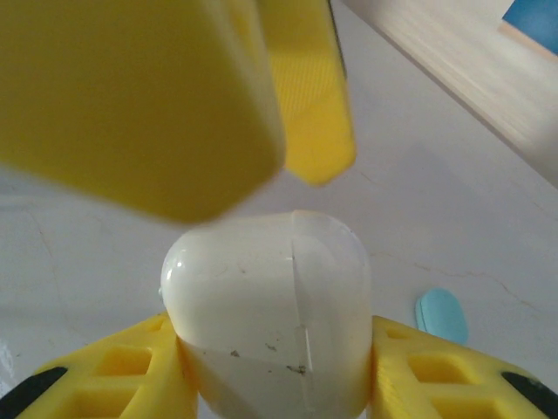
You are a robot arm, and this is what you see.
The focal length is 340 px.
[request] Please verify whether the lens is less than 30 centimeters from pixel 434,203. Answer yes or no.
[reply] No
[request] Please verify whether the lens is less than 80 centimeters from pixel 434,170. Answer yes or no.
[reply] Yes
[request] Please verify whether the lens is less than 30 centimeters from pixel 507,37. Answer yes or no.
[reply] No
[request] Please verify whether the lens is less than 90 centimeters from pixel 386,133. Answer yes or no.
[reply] Yes
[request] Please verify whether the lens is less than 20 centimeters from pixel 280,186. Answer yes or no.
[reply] No
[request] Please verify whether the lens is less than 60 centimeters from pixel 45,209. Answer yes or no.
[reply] Yes
